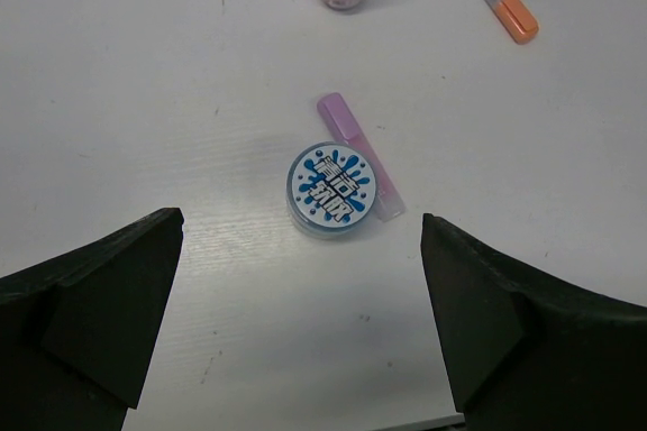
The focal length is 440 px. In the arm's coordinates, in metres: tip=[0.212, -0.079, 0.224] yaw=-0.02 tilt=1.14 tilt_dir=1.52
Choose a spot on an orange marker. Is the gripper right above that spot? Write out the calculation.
Orange marker: pixel (517, 19)
Spot straight below the gripper: (288, 259)
Offset right in the image ≈ 0.203 m
Offset up in the image ≈ 0.218 m
Image right, in the arm's axes = (cos(yaw), sin(yaw)) = (cos(-0.02), sin(-0.02)) = (1.000, -0.020)
Image up, in the arm's axes = (-sin(yaw), cos(yaw)) = (0.020, 1.000)
Move = offset right × image right + offset up × image up = 0.203 × (1.000, -0.020) + 0.218 × (0.020, 1.000) = (0.207, 0.214) m
Target = tip + move = (0.212, -0.079) + (0.207, 0.214) = (0.419, 0.135) m
Distance to move = √(0.207² + 0.214²) = 0.298 m
Lined up (within 0.02 m)? 0.298 ≥ 0.02, so no
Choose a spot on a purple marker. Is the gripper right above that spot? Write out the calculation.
Purple marker: pixel (335, 112)
Spot straight below the gripper: (288, 259)
Offset right in the image ≈ 0.035 m
Offset up in the image ≈ 0.121 m
Image right, in the arm's axes = (cos(yaw), sin(yaw)) = (cos(-0.02), sin(-0.02)) = (1.000, -0.020)
Image up, in the arm's axes = (-sin(yaw), cos(yaw)) = (0.020, 1.000)
Move = offset right × image right + offset up × image up = 0.035 × (1.000, -0.020) + 0.121 × (0.020, 1.000) = (0.037, 0.120) m
Target = tip + move = (0.212, -0.079) + (0.037, 0.120) = (0.249, 0.041) m
Distance to move = √(0.037² + 0.120²) = 0.126 m
Lined up (within 0.02 m)? 0.126 ≥ 0.02, so no
